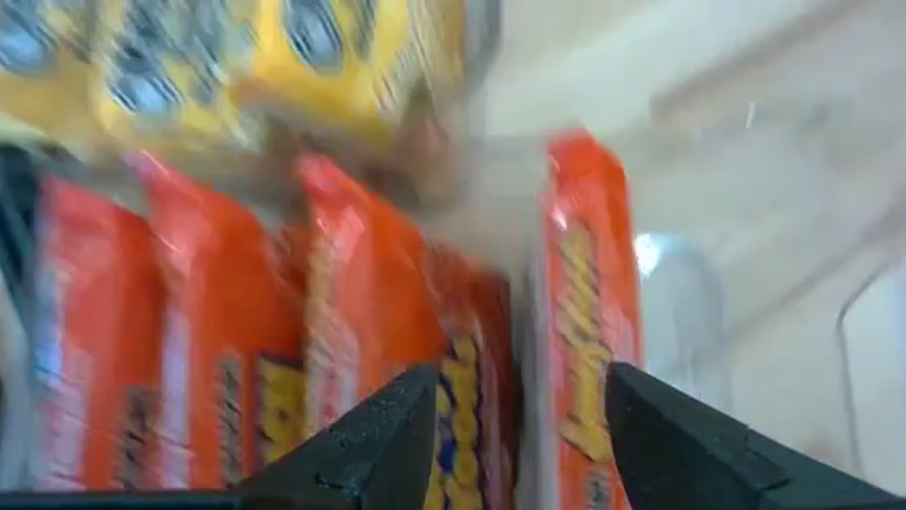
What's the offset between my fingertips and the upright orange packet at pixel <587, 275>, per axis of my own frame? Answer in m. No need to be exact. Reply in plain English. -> The TCP reaches the upright orange packet at pixel <587, 275> after a tool-frame translation of 0.02 m right, 0.01 m up and 0.05 m forward.
